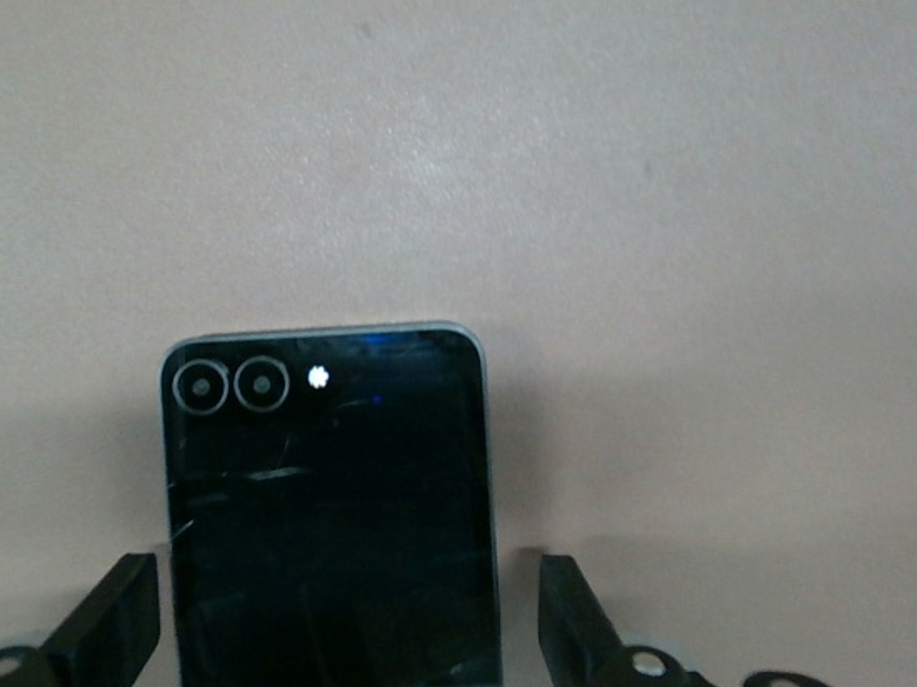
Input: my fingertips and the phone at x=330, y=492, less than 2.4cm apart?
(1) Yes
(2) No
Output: 2
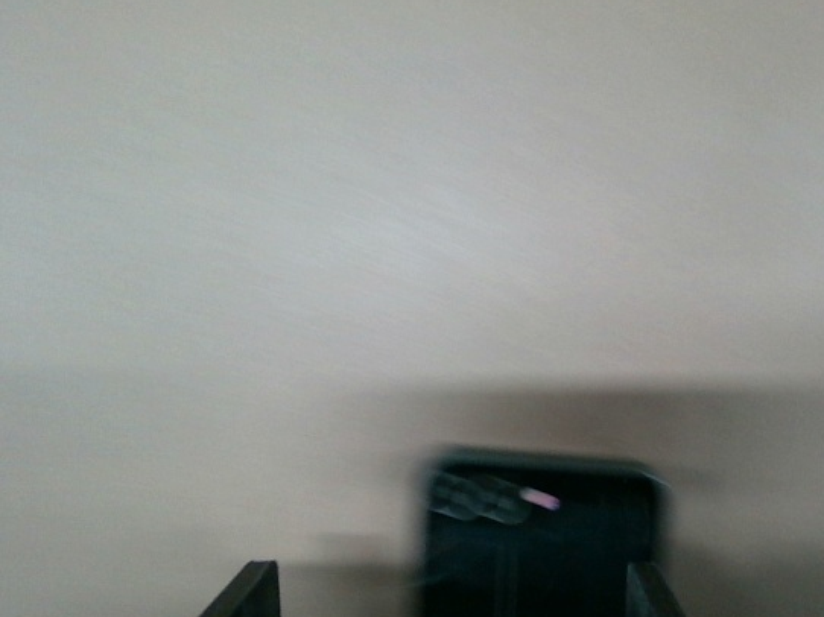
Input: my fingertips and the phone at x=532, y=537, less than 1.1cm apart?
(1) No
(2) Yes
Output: 1
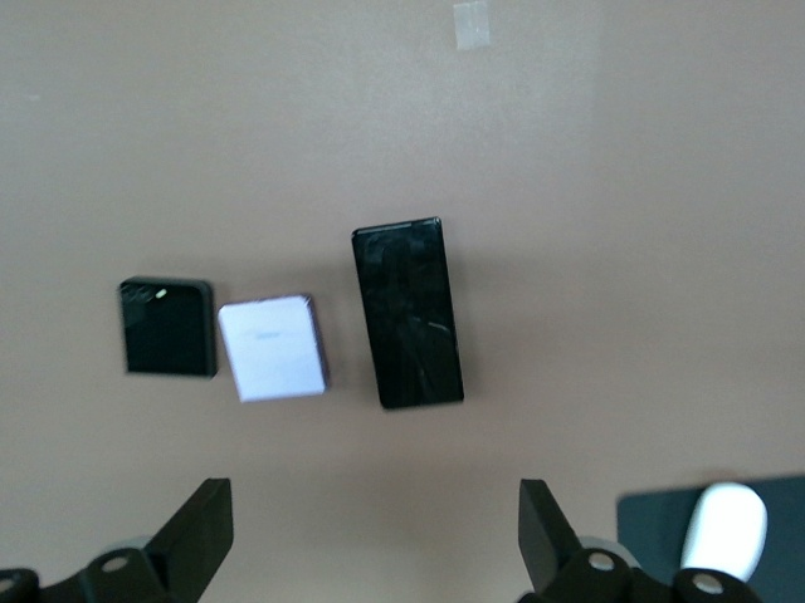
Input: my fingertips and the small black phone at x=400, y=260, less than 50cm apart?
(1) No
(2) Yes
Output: 2
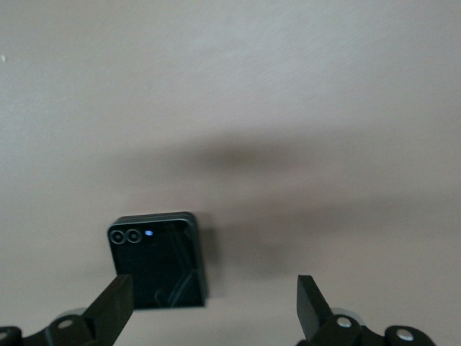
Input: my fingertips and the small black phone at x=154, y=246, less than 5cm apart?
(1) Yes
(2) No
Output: 2
